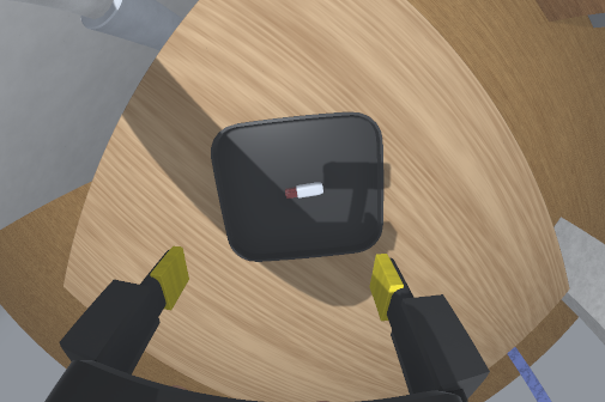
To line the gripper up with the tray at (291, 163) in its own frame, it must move one centimetre up.
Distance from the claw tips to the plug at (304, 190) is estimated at twenty centimetres.
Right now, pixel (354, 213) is twenty-four centimetres from the gripper tips.
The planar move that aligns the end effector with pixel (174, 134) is sixteen centimetres to the left and five centimetres up.
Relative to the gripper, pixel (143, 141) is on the left.
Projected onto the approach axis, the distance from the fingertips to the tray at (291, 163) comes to twenty-one centimetres.
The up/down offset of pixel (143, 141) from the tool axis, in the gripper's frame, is five centimetres up.
